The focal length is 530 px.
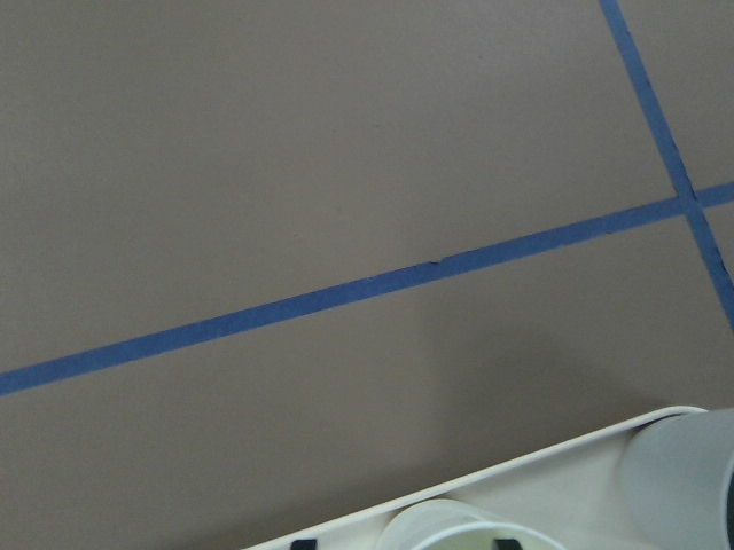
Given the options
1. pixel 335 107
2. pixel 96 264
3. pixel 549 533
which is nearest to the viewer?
pixel 549 533

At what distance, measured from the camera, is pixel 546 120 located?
0.28 m

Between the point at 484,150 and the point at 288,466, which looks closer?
the point at 288,466

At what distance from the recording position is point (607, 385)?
24.8 cm

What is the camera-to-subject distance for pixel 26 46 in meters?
0.27

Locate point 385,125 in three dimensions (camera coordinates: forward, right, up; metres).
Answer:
(0.271, 0.009, 0.078)

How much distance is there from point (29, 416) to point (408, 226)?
19.3 cm

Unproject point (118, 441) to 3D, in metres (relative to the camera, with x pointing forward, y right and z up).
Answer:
(0.236, -0.110, -0.073)

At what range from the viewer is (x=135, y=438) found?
0.24m

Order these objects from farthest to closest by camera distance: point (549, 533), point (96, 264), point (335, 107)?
point (335, 107) > point (96, 264) > point (549, 533)

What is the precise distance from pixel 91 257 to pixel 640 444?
0.26m

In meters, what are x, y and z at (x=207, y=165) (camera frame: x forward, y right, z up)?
(0.263, -0.079, 0.055)

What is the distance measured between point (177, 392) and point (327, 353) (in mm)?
70

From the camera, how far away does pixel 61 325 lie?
0.24 meters

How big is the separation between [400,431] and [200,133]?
0.17 metres

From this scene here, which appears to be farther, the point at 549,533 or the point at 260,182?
the point at 260,182

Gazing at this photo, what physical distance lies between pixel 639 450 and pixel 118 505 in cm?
22.4

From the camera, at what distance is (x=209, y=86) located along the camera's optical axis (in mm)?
271

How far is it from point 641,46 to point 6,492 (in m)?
0.38

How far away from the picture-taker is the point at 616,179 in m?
0.27

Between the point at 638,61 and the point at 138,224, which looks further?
the point at 638,61

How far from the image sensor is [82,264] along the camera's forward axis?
0.25m

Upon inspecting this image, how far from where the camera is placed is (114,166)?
0.26 meters
